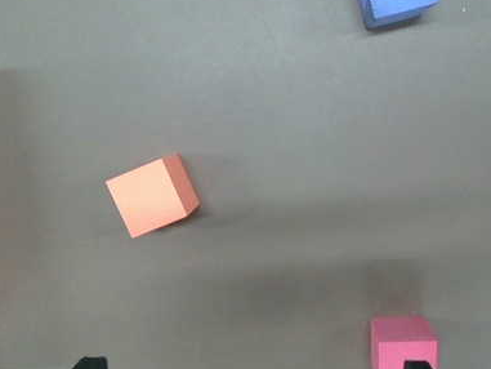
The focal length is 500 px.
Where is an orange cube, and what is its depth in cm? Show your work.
Location: (154, 196)
Opposite edges: (142, 167), (166, 224)
Size in pixels = √((166 - 142)² + (224 - 167)²) = 62 px
True size ≈ 5.9 cm
Depth = focal length · true size / size in pixels = 500 · 5.9 / 62 = 47.6 cm
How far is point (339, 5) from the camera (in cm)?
50.1
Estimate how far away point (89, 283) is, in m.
0.556
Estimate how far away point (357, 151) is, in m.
0.524
